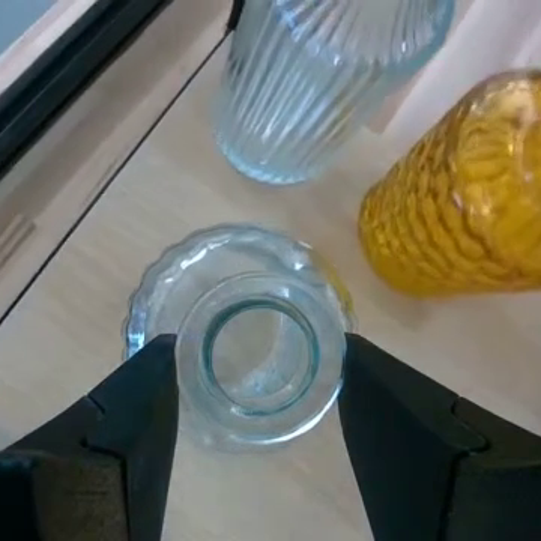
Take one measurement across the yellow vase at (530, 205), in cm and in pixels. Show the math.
True size ≈ 6.8 cm
Edges: (517, 71), (538, 288)
Size in pixels = √((538 - 517)² + (288 - 71)²) = 218 px
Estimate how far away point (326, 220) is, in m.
0.214
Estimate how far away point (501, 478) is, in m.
0.054
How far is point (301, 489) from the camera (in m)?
0.193
